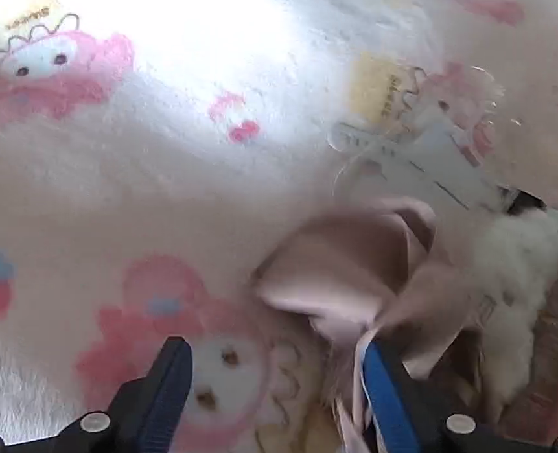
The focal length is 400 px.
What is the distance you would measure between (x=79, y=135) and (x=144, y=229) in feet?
0.210

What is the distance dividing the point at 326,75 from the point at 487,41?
179mm

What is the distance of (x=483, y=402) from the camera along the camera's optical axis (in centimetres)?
14.2

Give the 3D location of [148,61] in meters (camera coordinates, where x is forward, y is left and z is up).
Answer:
(0.206, 0.074, 0.095)

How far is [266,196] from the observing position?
193mm

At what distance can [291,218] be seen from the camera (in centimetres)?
19.1

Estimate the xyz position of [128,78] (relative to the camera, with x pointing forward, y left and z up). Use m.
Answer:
(0.198, 0.082, 0.082)

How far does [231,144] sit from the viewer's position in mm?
200

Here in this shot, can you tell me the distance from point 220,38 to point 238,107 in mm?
55

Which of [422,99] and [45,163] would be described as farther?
[422,99]

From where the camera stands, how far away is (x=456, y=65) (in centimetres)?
26.5

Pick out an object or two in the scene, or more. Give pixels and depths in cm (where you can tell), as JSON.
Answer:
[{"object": "pink cartoon-print blanket", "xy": [83, 147], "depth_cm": 17.7}, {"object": "white plush toy", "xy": [518, 270]}, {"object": "crumpled pink cloth", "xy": [336, 277]}, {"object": "grey card", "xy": [433, 153]}]

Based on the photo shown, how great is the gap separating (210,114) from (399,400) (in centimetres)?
16.8

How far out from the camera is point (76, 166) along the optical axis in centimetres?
17.0

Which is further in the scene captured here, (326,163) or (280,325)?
(326,163)

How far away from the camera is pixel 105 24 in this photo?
20.8 centimetres

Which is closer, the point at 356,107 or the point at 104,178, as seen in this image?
the point at 104,178

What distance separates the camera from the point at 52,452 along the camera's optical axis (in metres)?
0.063
